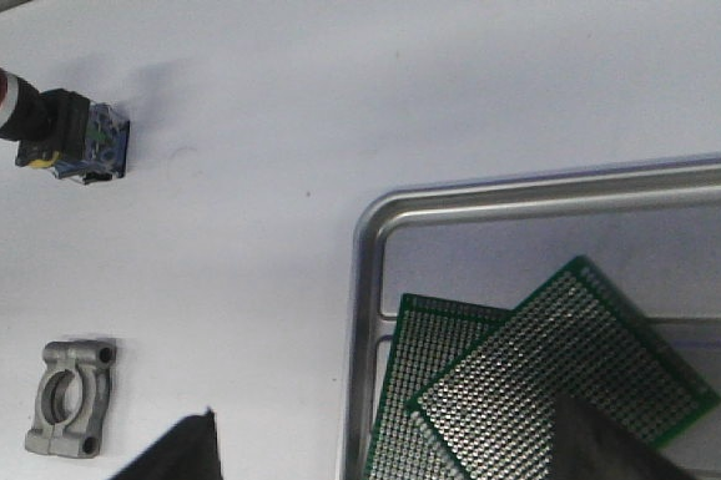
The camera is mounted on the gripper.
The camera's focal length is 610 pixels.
Q: I need the approach-axis distance from the fingertips to the tray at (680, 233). Tell me briefly.
A: Estimated 0.075 metres.
Q: In the wrist view, how should the gripper be shifted to sit in line with the tray? Use a full sentence.
A: 0.088 metres to the right and 0.022 metres up should do it.
